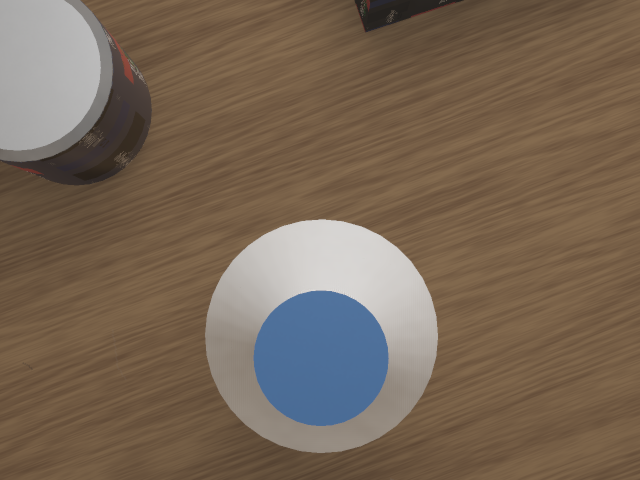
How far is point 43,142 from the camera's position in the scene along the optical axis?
17.26 inches

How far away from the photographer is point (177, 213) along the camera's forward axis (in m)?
0.55

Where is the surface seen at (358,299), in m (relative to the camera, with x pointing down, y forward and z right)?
(0.017, 0.309, 0.011)

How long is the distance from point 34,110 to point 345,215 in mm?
171

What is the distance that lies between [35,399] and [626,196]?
310 mm

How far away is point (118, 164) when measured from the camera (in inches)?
20.78

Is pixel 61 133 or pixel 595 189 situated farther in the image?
pixel 595 189

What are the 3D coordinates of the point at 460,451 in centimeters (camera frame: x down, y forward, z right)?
(10.4, 54.2, 6.9)

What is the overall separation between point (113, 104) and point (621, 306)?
266 millimetres

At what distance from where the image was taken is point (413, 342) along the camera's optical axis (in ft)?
1.10

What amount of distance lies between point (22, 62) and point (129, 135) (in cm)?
7.7

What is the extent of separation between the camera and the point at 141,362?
544mm

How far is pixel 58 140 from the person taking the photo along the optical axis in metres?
0.44

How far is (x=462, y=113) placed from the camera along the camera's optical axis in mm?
549

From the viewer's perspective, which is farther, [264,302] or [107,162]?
[107,162]

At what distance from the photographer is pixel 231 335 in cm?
33.5

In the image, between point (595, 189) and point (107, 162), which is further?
point (595, 189)
